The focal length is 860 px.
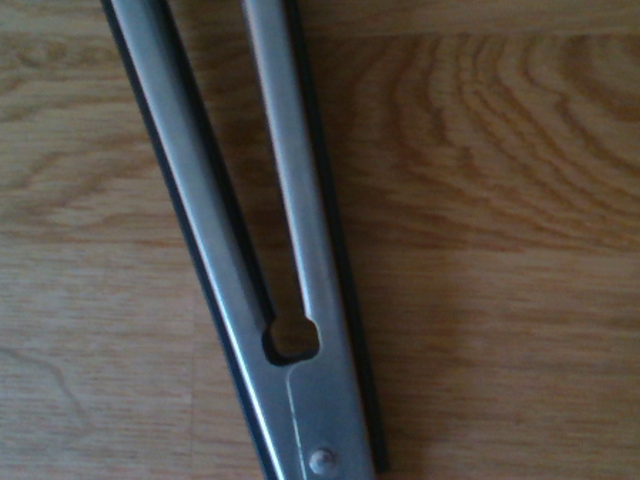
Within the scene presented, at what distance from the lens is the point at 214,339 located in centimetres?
21.2

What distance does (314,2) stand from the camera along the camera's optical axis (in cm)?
20.8

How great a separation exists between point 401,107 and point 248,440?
8.8 centimetres

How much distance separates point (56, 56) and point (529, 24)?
0.12 m

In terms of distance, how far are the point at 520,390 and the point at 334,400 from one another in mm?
46

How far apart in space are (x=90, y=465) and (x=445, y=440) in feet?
0.28

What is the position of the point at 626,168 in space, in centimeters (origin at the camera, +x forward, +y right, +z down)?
(20.1, 7.3, -1.7)

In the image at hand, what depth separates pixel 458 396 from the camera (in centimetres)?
20.6

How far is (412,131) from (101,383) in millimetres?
96

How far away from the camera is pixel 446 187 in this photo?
205 mm

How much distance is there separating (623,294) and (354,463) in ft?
0.24

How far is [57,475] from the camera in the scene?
0.705 ft

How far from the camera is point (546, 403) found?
0.669 ft

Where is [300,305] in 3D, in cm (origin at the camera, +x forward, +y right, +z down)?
(20.9, -0.5, 1.6)

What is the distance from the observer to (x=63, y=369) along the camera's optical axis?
0.705 ft

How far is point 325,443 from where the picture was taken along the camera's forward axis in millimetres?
193

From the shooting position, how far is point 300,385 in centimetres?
19.3

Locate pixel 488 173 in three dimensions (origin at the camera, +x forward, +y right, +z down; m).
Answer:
(0.204, 0.040, -0.016)
